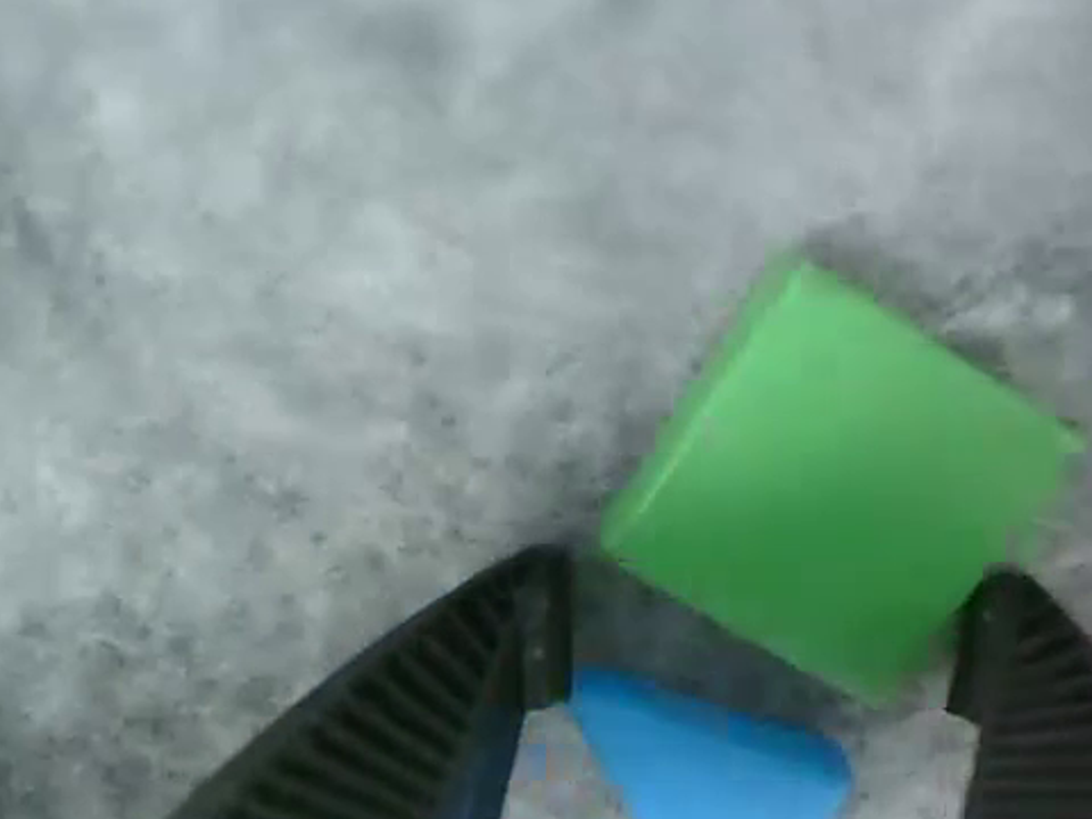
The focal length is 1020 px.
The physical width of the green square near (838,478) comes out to 0.036 m.
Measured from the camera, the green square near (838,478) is 0.104 m away.
